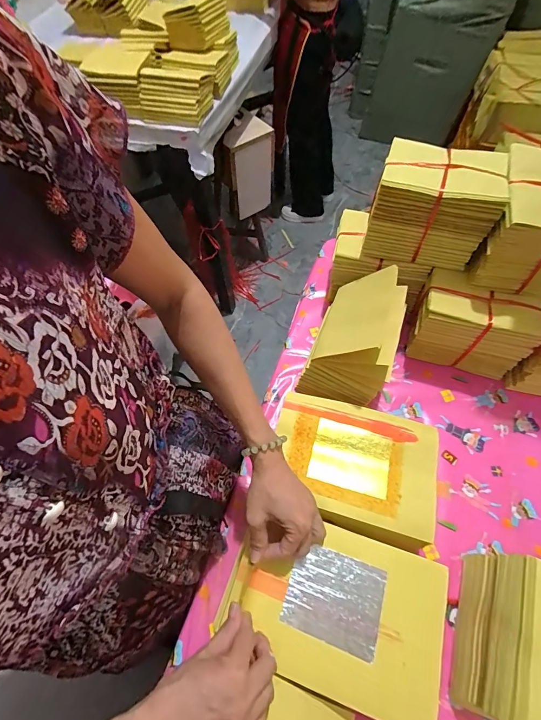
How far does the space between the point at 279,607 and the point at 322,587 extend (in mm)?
56

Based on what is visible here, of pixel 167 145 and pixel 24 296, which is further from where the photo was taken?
pixel 167 145

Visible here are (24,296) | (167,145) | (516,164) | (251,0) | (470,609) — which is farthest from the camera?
(251,0)

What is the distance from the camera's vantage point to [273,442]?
1.329ft

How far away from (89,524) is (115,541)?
0.124 feet

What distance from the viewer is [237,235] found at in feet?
5.781

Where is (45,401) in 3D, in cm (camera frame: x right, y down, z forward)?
(-12.1, 2.2, 18.4)

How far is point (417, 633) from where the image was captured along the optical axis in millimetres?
394

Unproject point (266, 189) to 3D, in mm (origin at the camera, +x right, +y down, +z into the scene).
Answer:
(-17, -696, 1410)

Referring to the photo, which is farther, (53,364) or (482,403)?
(482,403)

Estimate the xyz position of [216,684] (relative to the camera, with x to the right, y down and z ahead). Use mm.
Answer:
(-48, 287, 309)

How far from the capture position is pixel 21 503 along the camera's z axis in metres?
0.187

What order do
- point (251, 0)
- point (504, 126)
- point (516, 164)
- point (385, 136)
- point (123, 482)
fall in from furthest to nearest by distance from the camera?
1. point (385, 136)
2. point (504, 126)
3. point (251, 0)
4. point (516, 164)
5. point (123, 482)

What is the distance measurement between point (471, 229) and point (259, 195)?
1112 millimetres

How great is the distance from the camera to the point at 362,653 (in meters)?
0.388

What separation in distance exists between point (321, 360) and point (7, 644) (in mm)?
436

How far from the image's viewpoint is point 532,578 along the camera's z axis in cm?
38.8

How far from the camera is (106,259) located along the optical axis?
26.7 cm

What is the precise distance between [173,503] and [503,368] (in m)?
0.556

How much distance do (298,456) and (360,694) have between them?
0.257 metres

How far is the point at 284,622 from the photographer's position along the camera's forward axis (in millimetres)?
404

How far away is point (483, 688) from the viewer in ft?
1.243

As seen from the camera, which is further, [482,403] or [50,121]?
[482,403]
